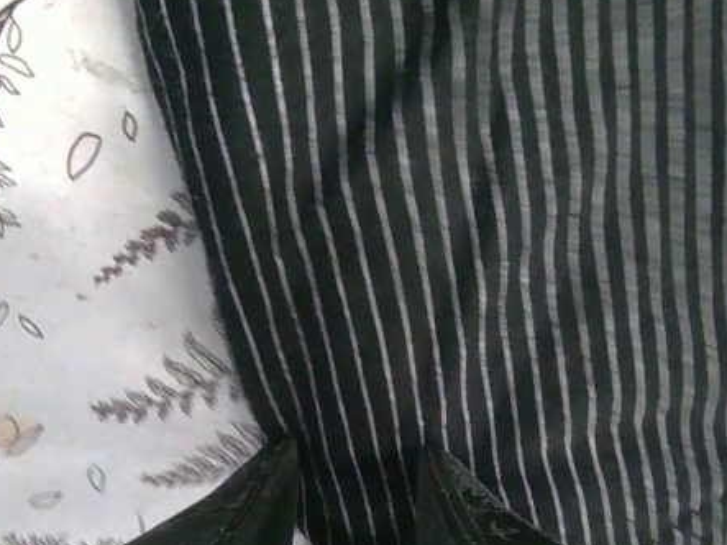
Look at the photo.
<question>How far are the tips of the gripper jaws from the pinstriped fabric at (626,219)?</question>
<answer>About 7.2 cm.</answer>
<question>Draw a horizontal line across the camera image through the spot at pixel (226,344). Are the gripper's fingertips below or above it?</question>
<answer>Below.</answer>
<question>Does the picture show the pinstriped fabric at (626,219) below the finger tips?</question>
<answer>No.</answer>
